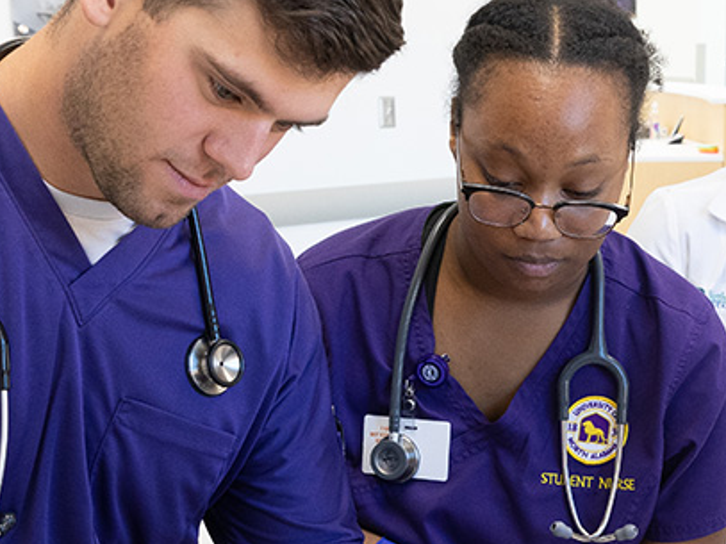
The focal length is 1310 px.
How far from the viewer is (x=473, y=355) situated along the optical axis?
4.43 ft

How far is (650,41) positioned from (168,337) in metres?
0.63

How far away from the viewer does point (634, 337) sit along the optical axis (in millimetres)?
1337

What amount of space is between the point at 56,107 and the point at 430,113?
3106 mm

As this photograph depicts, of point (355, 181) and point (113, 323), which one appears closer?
point (113, 323)

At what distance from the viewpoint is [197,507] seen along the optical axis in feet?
3.84

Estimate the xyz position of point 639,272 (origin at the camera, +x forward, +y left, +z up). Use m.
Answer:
(1.37, -0.29, 0.00)

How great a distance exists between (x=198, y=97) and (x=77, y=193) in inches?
6.7

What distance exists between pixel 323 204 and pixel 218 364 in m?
2.81

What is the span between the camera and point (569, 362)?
129 centimetres

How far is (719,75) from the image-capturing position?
39.2ft

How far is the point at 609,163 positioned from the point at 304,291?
314mm

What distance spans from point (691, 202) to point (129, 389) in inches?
42.8

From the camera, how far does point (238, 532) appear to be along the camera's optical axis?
3.98ft

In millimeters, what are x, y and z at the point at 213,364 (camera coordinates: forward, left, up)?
(1118, 125, -79)

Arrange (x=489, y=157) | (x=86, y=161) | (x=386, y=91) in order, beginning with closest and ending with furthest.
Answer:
(x=86, y=161) → (x=489, y=157) → (x=386, y=91)

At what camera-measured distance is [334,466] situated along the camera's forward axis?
1231mm

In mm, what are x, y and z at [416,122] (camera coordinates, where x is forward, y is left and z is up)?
(4113, -172, 465)

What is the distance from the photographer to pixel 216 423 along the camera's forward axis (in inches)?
44.9

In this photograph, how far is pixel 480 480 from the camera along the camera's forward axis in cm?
131

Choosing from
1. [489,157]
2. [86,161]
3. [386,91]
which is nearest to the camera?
[86,161]

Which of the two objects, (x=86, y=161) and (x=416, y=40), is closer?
(x=86, y=161)
